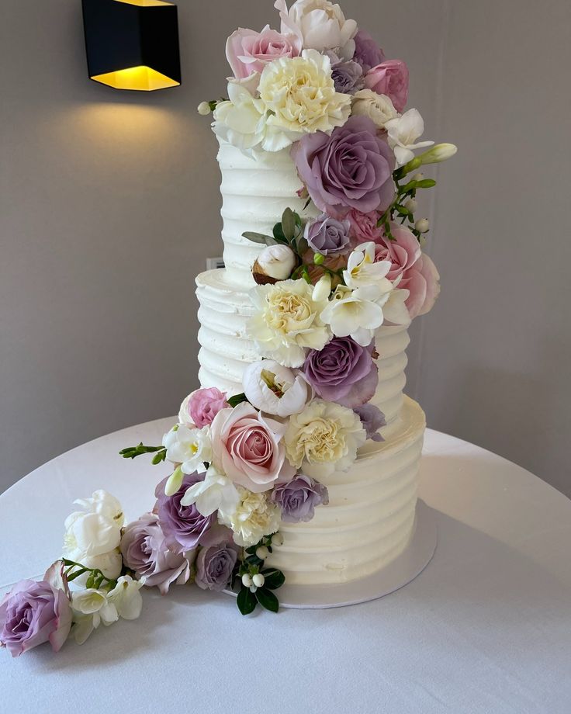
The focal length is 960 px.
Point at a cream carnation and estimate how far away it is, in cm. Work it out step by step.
Position in the image: (287, 321)
Edges: (275, 283), (300, 365)
Apparent span = √((300 − 275)² + (365 − 283)²) = 86 px
Real span ≈ 6.6 cm
Depth = focal length × real span ÷ apparent span = 960 × 6.6 ÷ 86 = 73.7 cm
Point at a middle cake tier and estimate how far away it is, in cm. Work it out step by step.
Position in the image: (244, 351)
Edges: (199, 321), (404, 382)
Apparent span = √((404 − 199)² + (382 − 321)²) = 214 px
Real span ≈ 18.5 cm
Depth = focal length × real span ÷ apparent span = 960 × 18.5 ÷ 214 = 83.0 cm
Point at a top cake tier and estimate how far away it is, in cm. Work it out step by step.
Position in the image: (254, 203)
Edges: (235, 282), (266, 154)
Apparent span = √((266 − 235)² + (282 − 154)²) = 132 px
Real span ≈ 11.0 cm
Depth = focal length × real span ÷ apparent span = 960 × 11.0 ÷ 132 = 80.0 cm
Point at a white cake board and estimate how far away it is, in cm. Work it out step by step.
Position in the image: (370, 582)
Edges: (229, 594), (437, 540)
Apparent span = √((437 − 229)² + (594 − 540)²) = 215 px
Real span ≈ 19.1 cm
Depth = focal length × real span ÷ apparent span = 960 × 19.1 ÷ 215 = 85.3 cm
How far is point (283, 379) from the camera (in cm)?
75.8
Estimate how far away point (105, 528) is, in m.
0.824
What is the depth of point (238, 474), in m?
0.758
